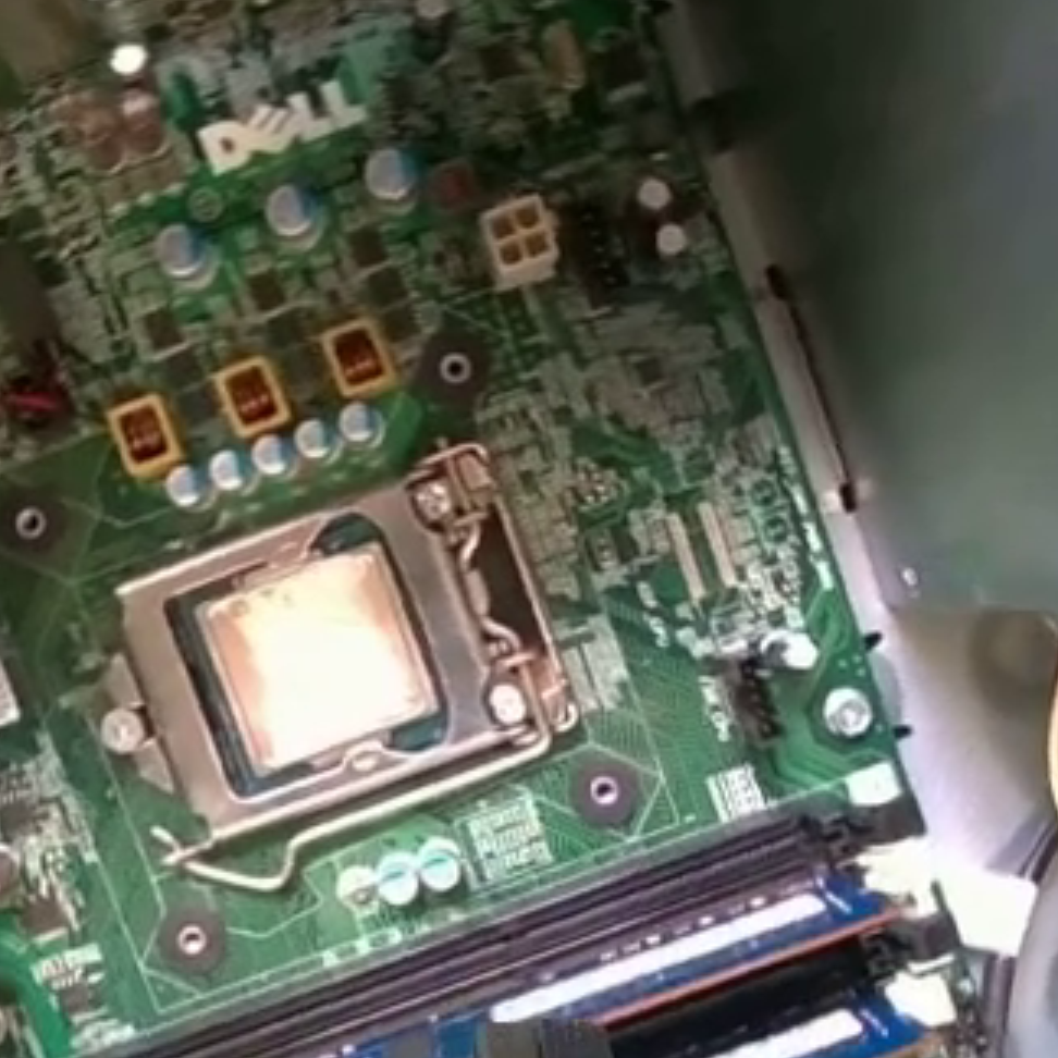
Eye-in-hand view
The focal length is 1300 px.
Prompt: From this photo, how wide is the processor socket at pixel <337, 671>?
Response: approx. 51mm

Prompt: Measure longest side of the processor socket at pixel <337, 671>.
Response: approx. 73mm

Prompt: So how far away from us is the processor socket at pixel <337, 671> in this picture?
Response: approx. 213mm

